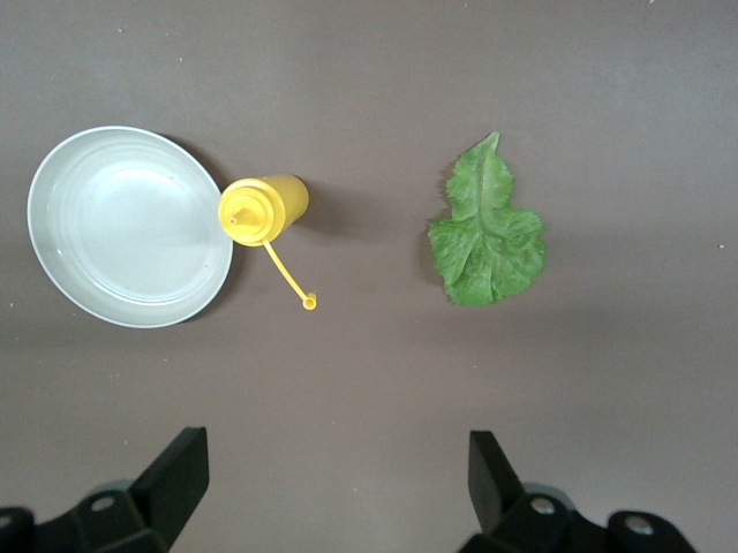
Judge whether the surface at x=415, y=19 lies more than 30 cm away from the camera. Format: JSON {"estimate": true}
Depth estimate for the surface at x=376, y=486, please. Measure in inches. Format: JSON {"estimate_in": 21.3}
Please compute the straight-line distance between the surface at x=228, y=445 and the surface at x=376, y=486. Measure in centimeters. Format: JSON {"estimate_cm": 18.4}
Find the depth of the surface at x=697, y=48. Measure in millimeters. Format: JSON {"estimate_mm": 406}
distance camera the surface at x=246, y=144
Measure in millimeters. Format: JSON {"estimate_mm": 432}
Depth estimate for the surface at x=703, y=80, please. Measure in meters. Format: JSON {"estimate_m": 0.413}
